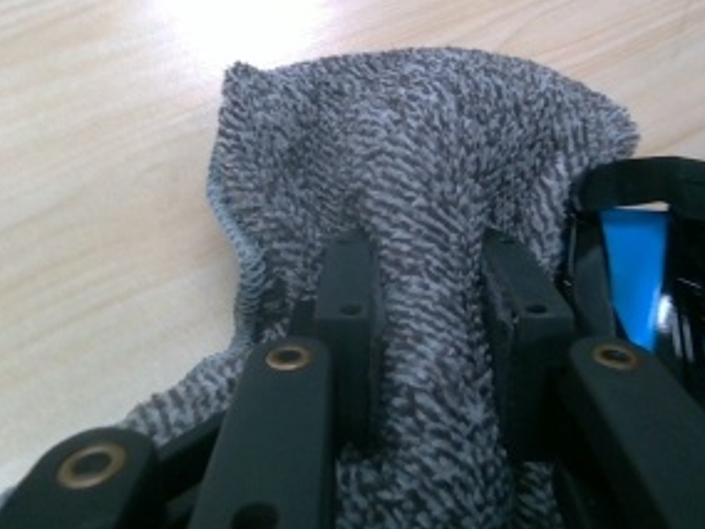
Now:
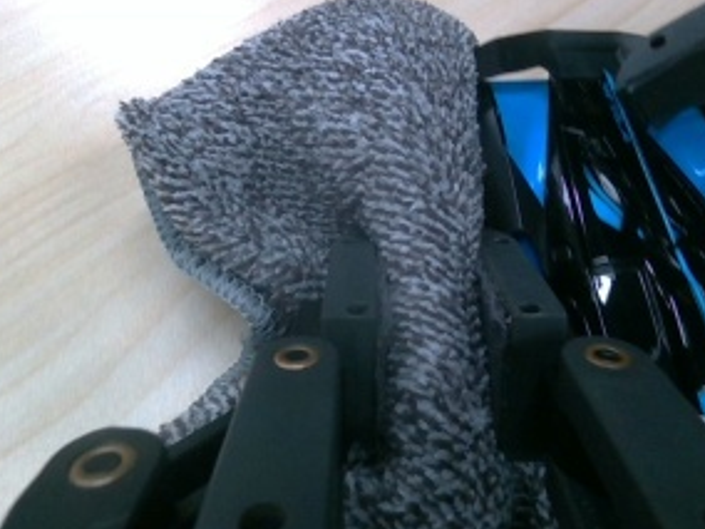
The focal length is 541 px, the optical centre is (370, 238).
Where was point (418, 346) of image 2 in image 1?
moved
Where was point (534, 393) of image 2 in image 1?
on the gripper
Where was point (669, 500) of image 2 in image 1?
on the gripper
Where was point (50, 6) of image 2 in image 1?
[130, 57]
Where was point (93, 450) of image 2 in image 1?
on the gripper
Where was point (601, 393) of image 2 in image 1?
on the gripper
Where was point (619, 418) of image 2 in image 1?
on the gripper
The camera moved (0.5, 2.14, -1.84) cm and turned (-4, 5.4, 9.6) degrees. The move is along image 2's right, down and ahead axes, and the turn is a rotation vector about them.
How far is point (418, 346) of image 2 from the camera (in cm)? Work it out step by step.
Match in image 1: it moved, so can't triangulate
Depth by eye ≈ 7.6 cm
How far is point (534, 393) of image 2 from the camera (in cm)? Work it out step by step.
Match in image 1: it moves with the camera, so can't triangulate
Depth by eye ≈ 7.1 cm
